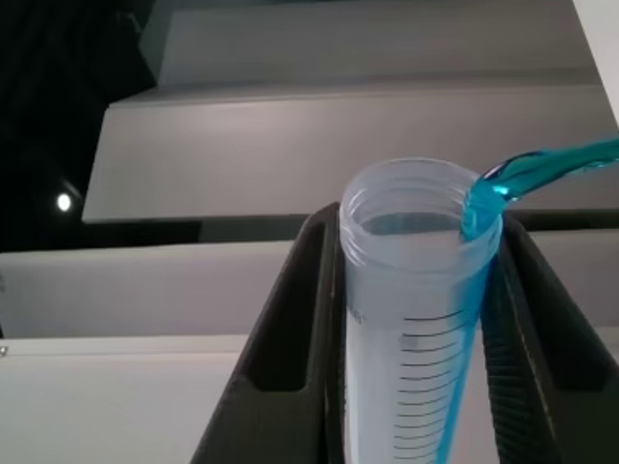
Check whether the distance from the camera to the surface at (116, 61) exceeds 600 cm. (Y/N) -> N.
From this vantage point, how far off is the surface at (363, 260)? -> 10 cm.
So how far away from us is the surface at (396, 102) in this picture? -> 162 cm.
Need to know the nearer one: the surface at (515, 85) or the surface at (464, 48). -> The surface at (515, 85).
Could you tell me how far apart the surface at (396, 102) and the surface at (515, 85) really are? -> 38 cm.
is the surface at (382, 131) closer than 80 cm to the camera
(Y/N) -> N.
